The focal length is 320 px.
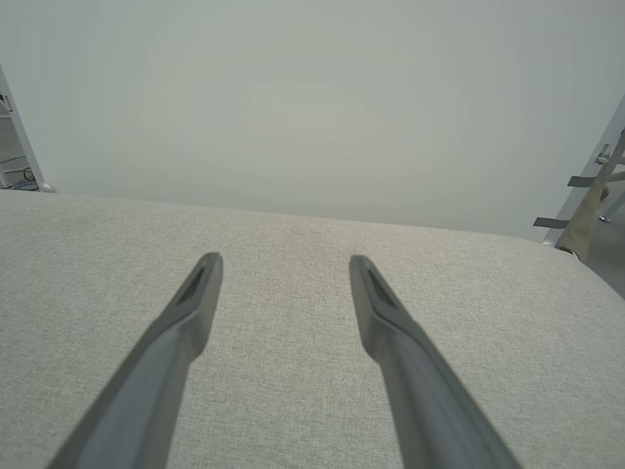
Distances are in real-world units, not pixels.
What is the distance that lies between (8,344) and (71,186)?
2.148ft

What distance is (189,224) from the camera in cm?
41.8

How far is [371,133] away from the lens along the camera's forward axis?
62.0cm

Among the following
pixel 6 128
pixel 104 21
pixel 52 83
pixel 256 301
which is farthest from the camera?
pixel 6 128

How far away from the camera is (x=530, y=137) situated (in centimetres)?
60.8

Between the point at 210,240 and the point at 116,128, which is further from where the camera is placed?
the point at 116,128

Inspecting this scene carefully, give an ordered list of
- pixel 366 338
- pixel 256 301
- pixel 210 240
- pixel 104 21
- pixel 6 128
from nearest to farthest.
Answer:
pixel 366 338
pixel 256 301
pixel 210 240
pixel 104 21
pixel 6 128

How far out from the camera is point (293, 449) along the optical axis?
20.8 centimetres

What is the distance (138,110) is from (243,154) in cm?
23.6

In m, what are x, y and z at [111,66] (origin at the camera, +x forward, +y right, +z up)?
(0.573, -0.392, 0.330)

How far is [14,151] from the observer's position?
1.511m

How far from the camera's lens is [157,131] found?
0.641m

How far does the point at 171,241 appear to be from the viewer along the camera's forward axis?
0.374 metres

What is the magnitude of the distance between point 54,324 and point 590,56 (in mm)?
804

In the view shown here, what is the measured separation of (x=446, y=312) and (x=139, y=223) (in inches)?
15.05

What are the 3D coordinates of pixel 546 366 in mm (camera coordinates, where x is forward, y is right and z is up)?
(292, 200, -113)

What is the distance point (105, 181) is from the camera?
2.365ft

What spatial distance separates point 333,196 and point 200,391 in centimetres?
52.6

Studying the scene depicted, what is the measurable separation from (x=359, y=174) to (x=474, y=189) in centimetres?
22.7

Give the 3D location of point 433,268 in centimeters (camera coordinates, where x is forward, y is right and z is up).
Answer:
(39.3, 14.1, -3.9)

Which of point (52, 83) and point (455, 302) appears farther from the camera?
point (52, 83)

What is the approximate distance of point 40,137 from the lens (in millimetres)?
668
